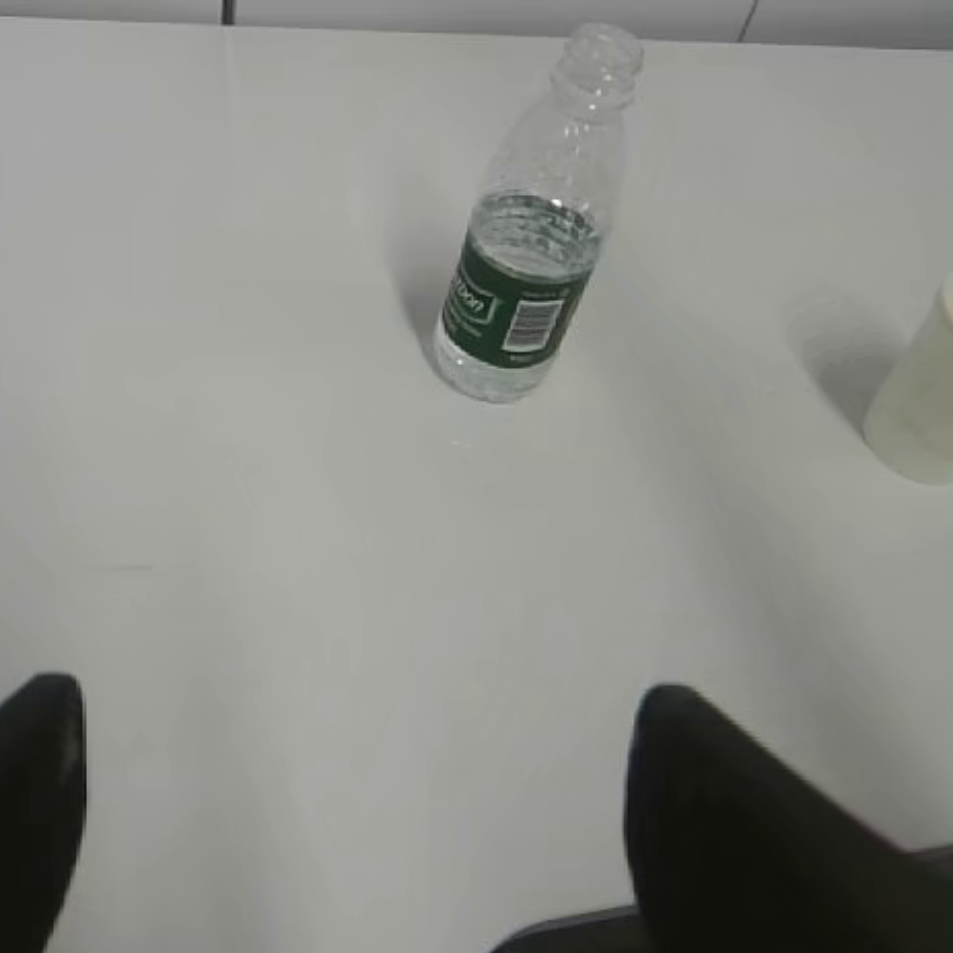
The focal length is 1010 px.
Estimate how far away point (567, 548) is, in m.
0.432
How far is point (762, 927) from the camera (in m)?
0.088
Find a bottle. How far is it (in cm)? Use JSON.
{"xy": [540, 225], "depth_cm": 41.1}
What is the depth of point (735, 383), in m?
0.516
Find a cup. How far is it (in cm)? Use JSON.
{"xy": [937, 416], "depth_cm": 46.0}
